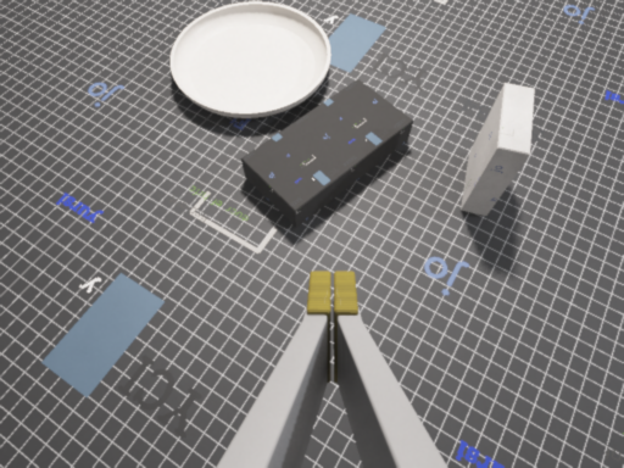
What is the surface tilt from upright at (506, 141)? 88 deg.
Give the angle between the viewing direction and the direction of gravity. 27 deg.
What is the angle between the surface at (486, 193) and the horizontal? 90 deg.
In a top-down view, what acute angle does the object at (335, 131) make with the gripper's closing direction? 43 deg.
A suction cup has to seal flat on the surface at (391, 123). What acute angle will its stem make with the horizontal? 90 deg.
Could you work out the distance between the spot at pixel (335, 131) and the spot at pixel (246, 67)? 13.6 cm.
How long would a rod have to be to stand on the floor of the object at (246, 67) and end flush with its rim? 1.6 cm.
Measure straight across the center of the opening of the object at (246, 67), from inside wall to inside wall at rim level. 15.1 cm.
